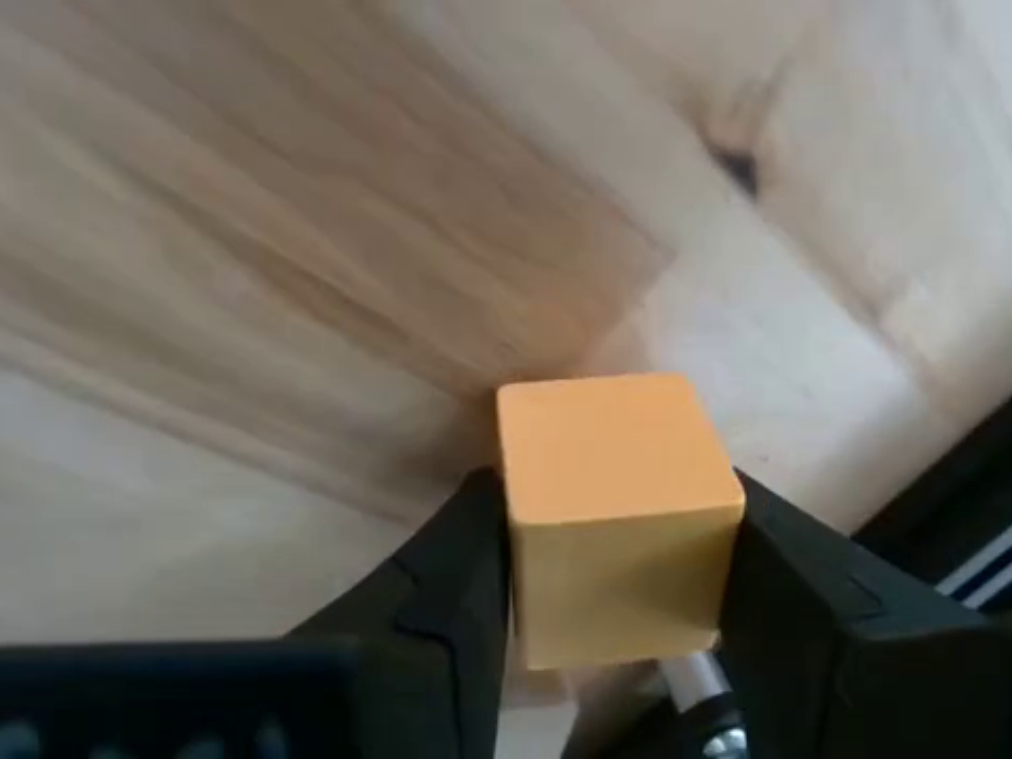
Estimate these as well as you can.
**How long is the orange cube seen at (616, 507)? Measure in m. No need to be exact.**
0.04 m.

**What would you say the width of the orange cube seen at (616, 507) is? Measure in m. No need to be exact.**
0.03 m.

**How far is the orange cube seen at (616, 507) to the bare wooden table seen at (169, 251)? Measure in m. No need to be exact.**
0.06 m.

